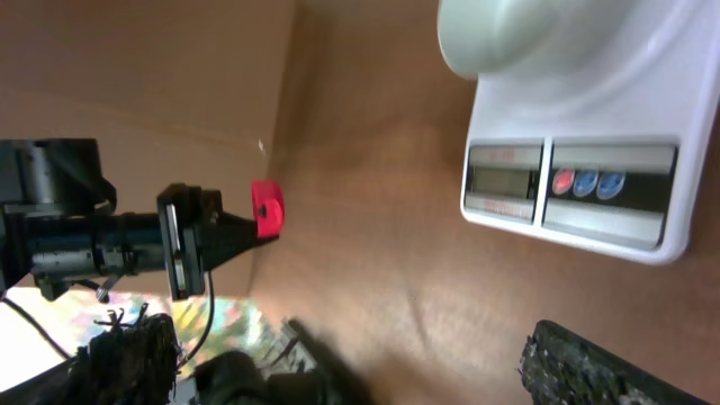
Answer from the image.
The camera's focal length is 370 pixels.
To face the white scale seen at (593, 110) head-on, the hand should translate 14 cm right and 3 cm up.
Along the tool axis, the white scale sits beyond the tool tip by 15 cm.
